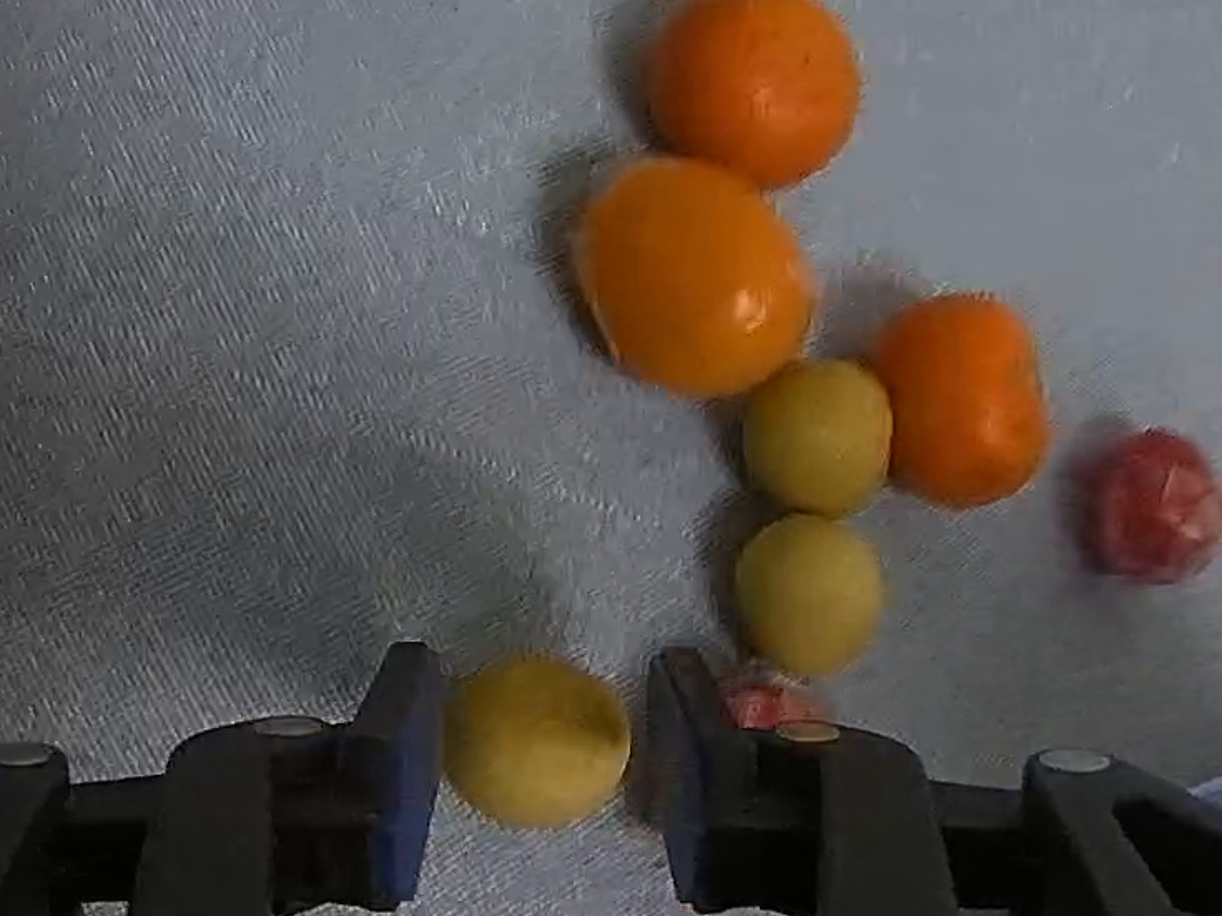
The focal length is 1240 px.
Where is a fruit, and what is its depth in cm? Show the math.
Position in the image: (760, 293)
Endpoints: (630, 161), (751, 388)
Size in pixels = √((751 - 630)² + (388 - 161)²) = 257 px
True size ≈ 4.2 cm
Distance = focal length · true size / size in pixels = 1240 · 4.2 / 257 = 20.3 cm
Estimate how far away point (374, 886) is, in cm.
10.2
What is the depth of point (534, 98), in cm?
22.2
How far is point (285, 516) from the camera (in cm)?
19.0
